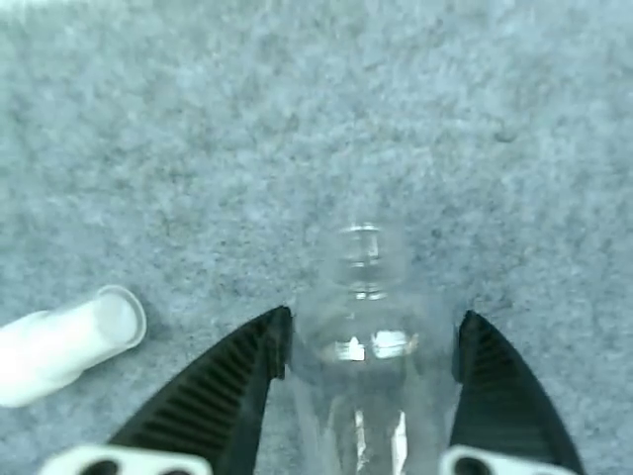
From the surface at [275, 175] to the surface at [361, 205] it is 2.4 centimetres.
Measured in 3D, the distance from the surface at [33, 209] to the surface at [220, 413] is 7.9 centimetres.
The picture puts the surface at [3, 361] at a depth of 11.6 centimetres.
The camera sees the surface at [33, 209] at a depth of 12.1 centimetres.
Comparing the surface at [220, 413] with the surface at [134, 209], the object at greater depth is the surface at [134, 209].
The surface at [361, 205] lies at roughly 12.0 centimetres from the camera.
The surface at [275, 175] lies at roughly 11.8 centimetres from the camera.
